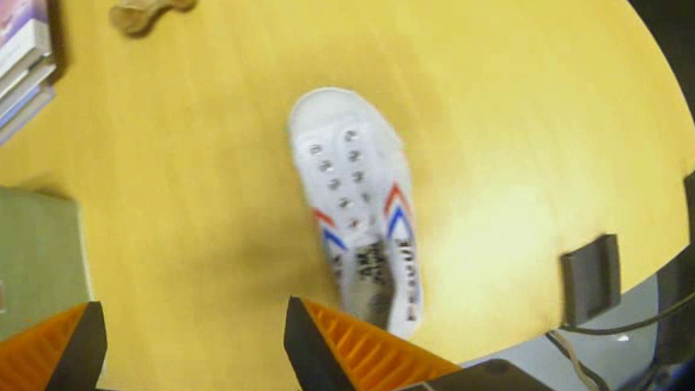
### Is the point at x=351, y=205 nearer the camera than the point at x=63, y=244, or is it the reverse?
The point at x=351, y=205.

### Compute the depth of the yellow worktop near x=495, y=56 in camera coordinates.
32.2 cm.

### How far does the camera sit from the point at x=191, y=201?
37.3 cm.

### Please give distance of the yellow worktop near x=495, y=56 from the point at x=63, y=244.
50.1 cm.

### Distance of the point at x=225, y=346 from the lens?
35.0 cm.

